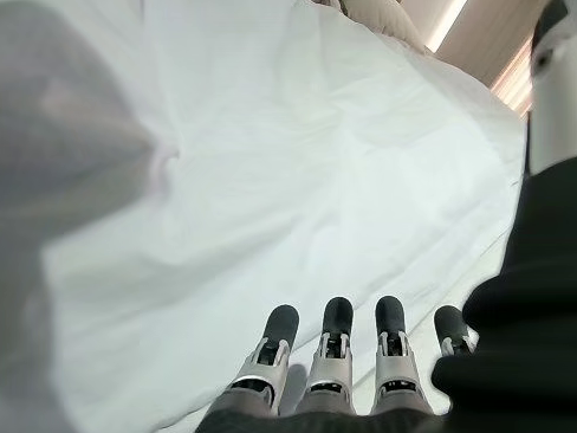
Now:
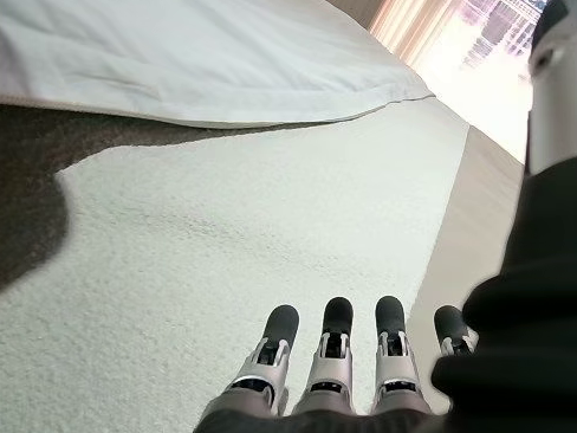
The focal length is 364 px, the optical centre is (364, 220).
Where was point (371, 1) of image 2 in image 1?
[496, 62]
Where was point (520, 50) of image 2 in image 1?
out of view
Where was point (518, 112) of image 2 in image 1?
out of view
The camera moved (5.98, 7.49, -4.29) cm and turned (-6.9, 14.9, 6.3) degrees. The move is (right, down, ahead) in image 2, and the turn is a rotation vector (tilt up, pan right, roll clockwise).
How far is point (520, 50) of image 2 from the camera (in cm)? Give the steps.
Same point in image 1: out of view, so can't triangulate
Depth ≈ 270.8 cm
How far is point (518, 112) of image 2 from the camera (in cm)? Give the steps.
Same point in image 1: out of view, so can't triangulate
Depth ≈ 296.3 cm
